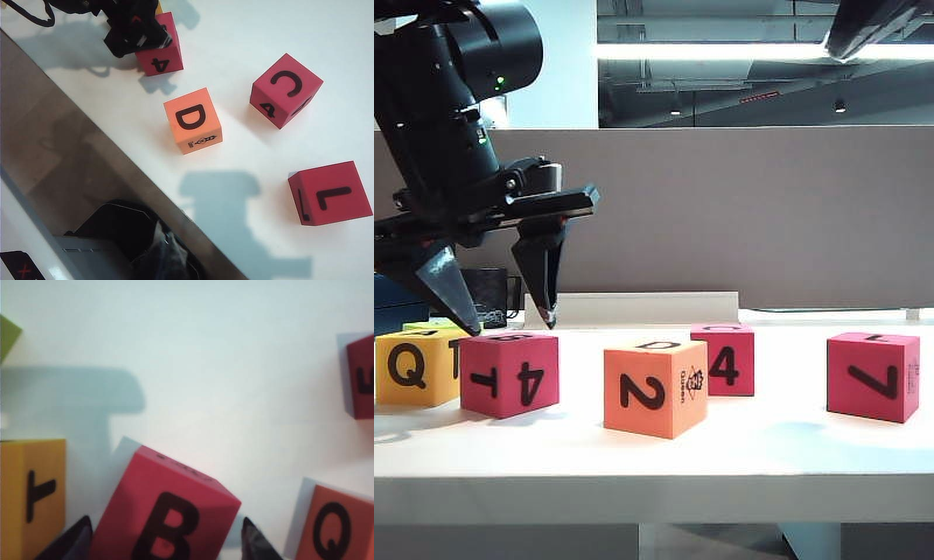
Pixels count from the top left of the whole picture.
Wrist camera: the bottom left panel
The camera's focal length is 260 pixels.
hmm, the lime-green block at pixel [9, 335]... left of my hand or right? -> left
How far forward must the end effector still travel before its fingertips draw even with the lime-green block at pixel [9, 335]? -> roughly 8.1 cm
